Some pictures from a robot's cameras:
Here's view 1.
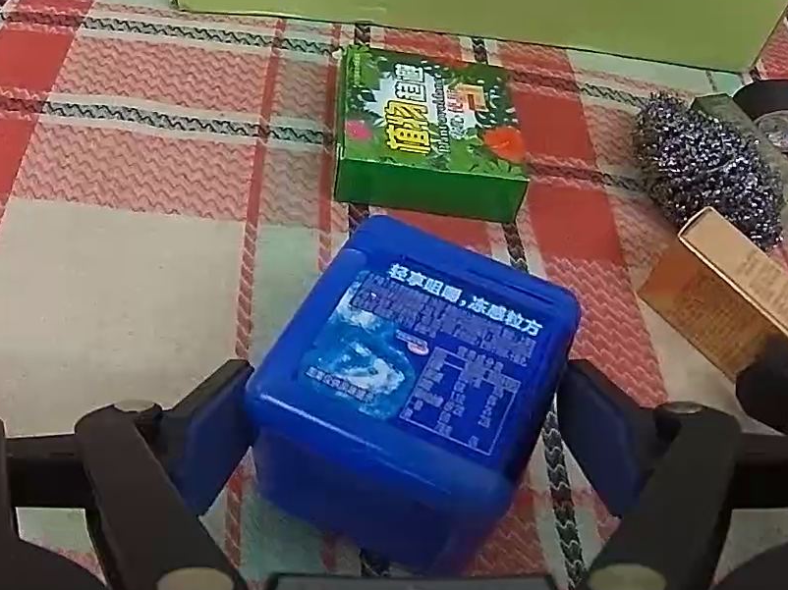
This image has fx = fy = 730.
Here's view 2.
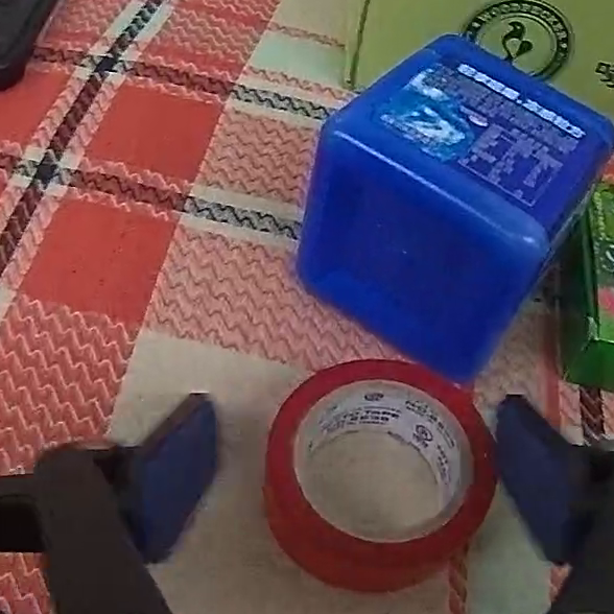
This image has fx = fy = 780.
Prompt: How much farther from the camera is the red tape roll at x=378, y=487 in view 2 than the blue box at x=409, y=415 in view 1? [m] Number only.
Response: 0.040

